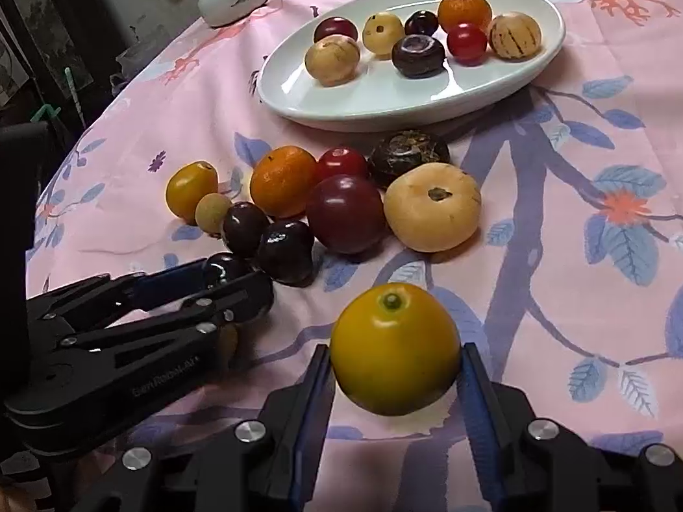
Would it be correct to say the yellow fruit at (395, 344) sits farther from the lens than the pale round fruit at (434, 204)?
no

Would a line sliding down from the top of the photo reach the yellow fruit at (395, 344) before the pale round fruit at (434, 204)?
no

